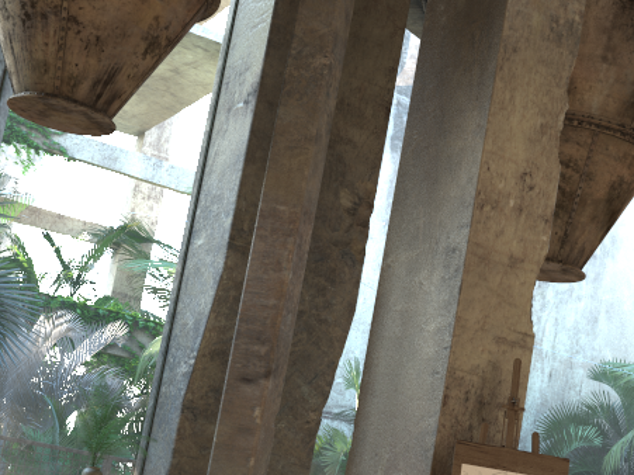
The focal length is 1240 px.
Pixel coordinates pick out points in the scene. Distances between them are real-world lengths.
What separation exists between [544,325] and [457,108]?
50.4 m

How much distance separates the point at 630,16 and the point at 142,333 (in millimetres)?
38324

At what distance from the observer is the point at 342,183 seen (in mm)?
11440

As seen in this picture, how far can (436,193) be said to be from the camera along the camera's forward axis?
827cm

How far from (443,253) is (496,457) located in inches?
57.2

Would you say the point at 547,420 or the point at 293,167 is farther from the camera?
the point at 547,420

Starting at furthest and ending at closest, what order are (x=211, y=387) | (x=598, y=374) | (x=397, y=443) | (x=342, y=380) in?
(x=598, y=374), (x=342, y=380), (x=211, y=387), (x=397, y=443)

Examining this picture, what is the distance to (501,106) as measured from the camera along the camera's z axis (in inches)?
315

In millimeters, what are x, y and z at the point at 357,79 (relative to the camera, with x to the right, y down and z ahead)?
(390, -1462, 11660)

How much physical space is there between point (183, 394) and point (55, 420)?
29.3 meters

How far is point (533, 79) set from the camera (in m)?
8.14

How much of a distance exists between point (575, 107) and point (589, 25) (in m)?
0.72

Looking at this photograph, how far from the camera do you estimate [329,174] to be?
11.4m

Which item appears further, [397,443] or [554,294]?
[554,294]

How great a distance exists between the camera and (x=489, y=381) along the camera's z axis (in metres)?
7.68

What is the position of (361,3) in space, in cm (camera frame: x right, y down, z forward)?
(43, -218, 1178)

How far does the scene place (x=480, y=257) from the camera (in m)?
7.77

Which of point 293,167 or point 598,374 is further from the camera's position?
point 598,374

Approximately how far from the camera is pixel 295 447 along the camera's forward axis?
1124 cm

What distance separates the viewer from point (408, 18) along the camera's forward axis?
43.7ft

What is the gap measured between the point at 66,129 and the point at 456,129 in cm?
347

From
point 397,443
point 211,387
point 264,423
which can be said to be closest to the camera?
point 397,443

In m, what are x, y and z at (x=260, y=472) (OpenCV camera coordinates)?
(-0.39, 1.64, 8.55)
